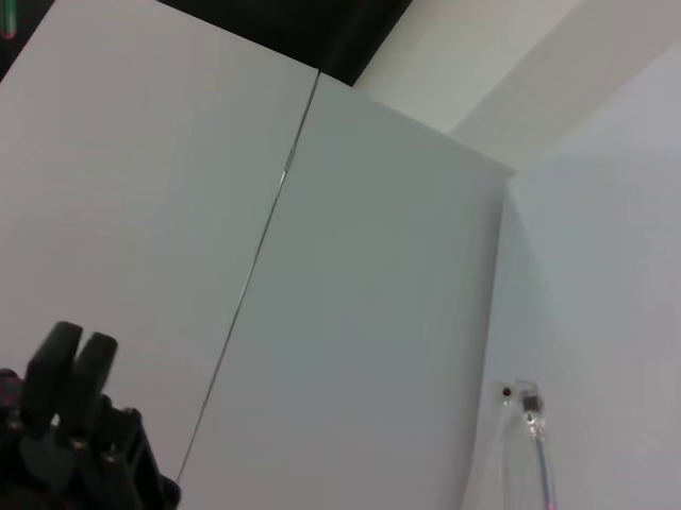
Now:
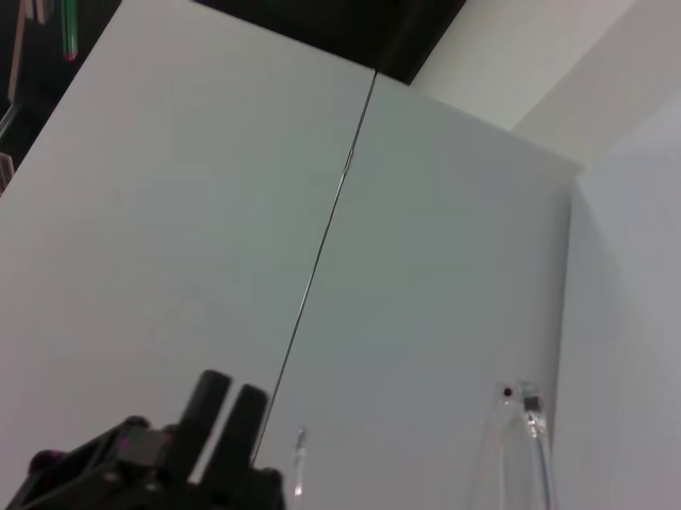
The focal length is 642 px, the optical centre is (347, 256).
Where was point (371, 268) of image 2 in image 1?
[310, 263]
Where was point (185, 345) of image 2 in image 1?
[121, 336]
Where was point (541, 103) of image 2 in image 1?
[477, 109]
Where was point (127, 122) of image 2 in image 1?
[66, 111]
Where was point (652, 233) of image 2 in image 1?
[571, 236]
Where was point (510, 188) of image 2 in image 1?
[444, 190]
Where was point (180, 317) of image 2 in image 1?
[117, 307]
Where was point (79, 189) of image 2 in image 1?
[14, 176]
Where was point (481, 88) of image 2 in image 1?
[422, 92]
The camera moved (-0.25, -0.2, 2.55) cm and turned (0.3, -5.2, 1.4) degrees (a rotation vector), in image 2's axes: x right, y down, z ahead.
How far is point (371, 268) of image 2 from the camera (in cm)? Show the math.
Same point in image 1: (310, 263)
Lens distortion: small
Corrected for the turn = (310, 263) rotated by (-0.3, 5.2, -1.4) degrees = (369, 267)
Shift in x = 369 − 371 = -2 px, too small to triangulate
Estimated depth ≈ 83.0 cm
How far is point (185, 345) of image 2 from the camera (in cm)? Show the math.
Same point in image 1: (121, 336)
Lens distortion: small
Corrected for the turn = (121, 336) rotated by (-0.3, 5.2, -1.4) degrees = (186, 342)
Shift in y = 342 − 345 = -3 px, too small to triangulate
Estimated depth ≈ 73.5 cm
